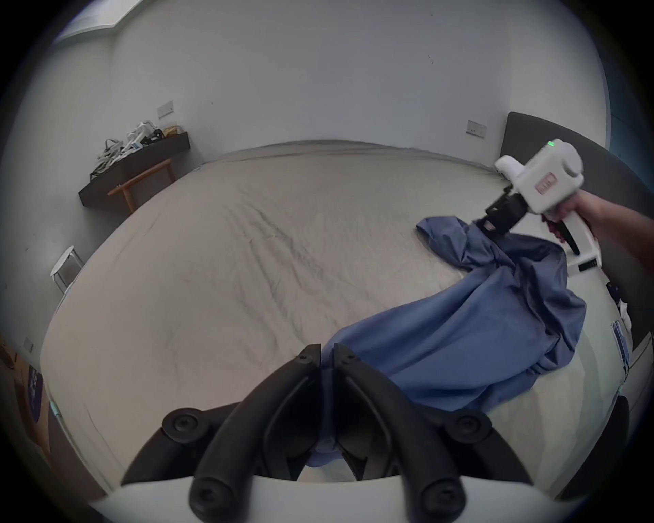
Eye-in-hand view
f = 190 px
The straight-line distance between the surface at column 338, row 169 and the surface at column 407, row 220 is 14.0in.
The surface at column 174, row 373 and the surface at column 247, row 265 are 7.0in apart.
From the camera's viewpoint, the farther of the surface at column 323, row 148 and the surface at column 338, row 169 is the surface at column 323, row 148.
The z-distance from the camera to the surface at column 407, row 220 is 14.2in.
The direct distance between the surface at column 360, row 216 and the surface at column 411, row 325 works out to 10.0in.
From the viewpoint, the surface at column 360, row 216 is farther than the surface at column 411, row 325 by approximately 8.2in.
